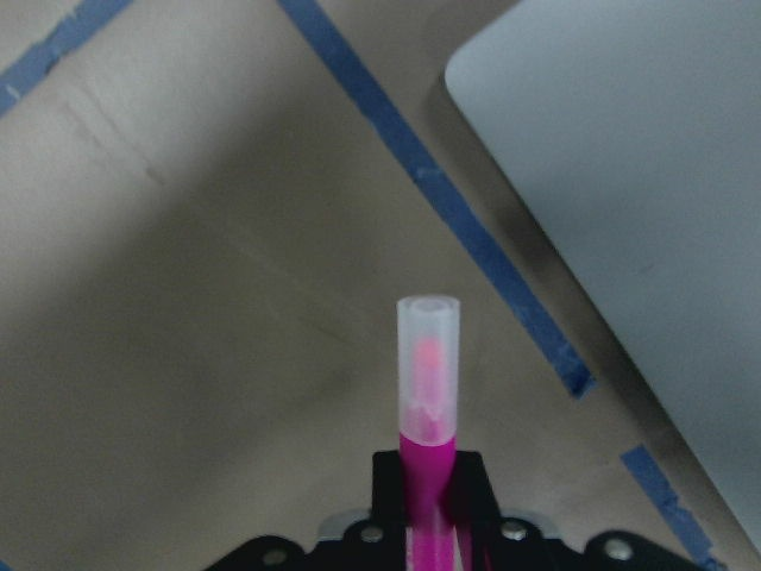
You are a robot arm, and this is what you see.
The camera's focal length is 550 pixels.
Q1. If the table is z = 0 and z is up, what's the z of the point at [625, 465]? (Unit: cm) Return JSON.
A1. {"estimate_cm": 0.0}

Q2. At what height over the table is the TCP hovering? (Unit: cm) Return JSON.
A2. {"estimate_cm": 5.0}

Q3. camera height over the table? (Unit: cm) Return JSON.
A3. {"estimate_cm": 18.9}

